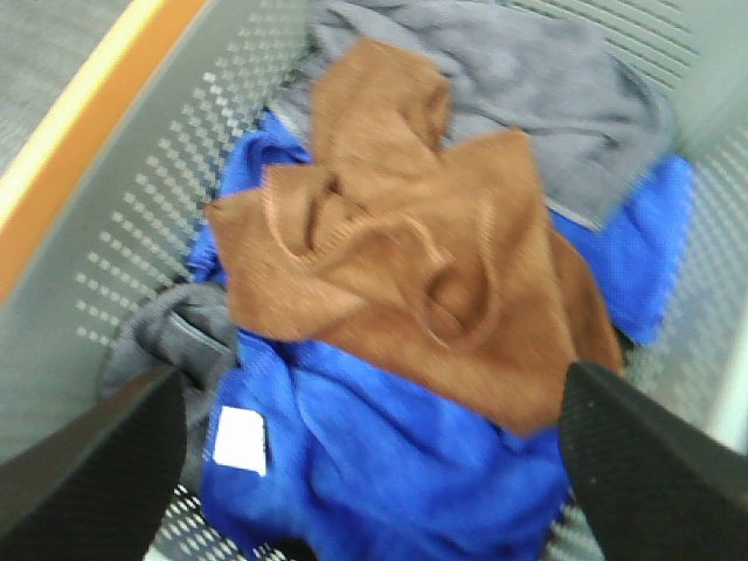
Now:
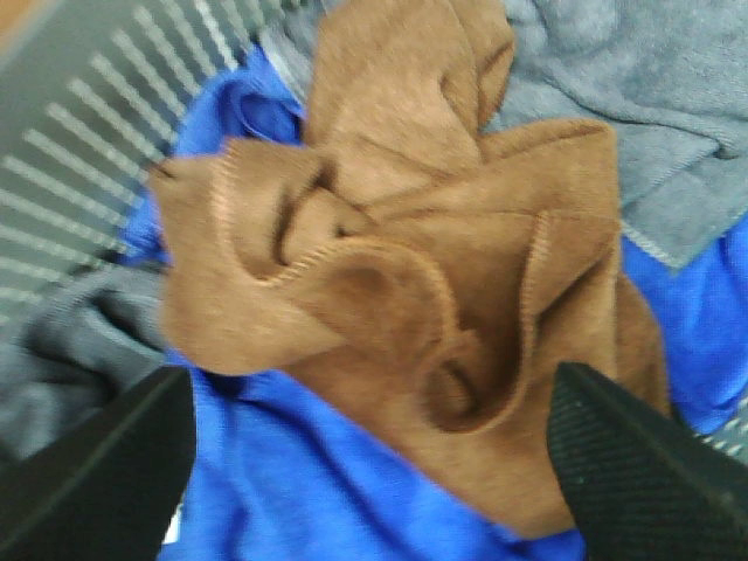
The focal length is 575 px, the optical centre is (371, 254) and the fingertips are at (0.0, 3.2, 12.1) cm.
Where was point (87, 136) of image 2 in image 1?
[156, 196]
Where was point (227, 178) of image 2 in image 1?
[272, 188]
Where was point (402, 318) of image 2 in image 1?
[403, 272]
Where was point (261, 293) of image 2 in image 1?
[302, 275]
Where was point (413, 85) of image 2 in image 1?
[383, 118]
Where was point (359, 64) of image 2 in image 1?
[343, 111]
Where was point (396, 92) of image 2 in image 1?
[373, 124]
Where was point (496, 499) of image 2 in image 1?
[496, 406]
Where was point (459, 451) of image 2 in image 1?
[464, 372]
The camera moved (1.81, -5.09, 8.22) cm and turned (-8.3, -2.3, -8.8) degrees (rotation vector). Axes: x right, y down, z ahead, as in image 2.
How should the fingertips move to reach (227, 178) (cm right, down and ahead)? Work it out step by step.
Match in image 1: (272, 188)
Lens distortion: small
With the camera's turn undone = (272, 188) rotated by (8.3, 2.3, 8.8) degrees = (311, 89)
Shift in y = 89 − 178 = -89 px
Pixels from centre = 89 − 254 = -165 px
Depth = (focal length × move down − pixels from centre × move ahead) / shift = (575 × (-5.09) − (-165) × 8.22) / (-89) = (-2926.75 − (-1356.3)) / (-89) = -1570.45 / (-89) = 17.6 cm
Right of the camera = (x − centre x) × depth / focal length = (227 − 371) × 17.6 / 575 = -4.4 cm
Down from the camera = (y − centre y) × depth / focal length = (178 − 254) × 17.6 / 575 = -2.3 cm
Offset = (right, down, depth) − fingertips = (-4.4, -2.3, 17.6) − (0.0, 3.2, 12.1) = (-4.4, -5.5, 5.5) cm
Is that point where the fingertips would close? no
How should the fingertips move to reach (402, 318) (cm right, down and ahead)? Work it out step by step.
Match in image 1: (403, 272)
Lens distortion: small
With the camera's turn undone = (403, 272) rotated by (8.3, 2.3, 8.8) degrees = (430, 195)
Shift in y = 195 − 318 = -123 px
Pixels from centre = 195 − 254 = -59 px
Depth = (focal length × move down − pixels from centre × move ahead) / shift = (575 × (-5.09) − (-59) × 8.22) / (-123) = (-2926.75 − (-484.98)) / (-123) = -2441.77 / (-123) = 19.9 cm
Right of the camera = (x − centre x) × depth / focal length = (402 − 371) × 19.9 / 575 = 1.1 cm
Down from the camera = (y − centre y) × depth / focal length = (318 − 254) × 19.9 / 575 = 2.2 cm
Offset = (right, down, depth) − fingertips = (1.1, 2.2, 19.9) − (0.0, 3.2, 12.1) = (1.1, -1.0, 7.8) cm
Is that point where the fingertips would close? no
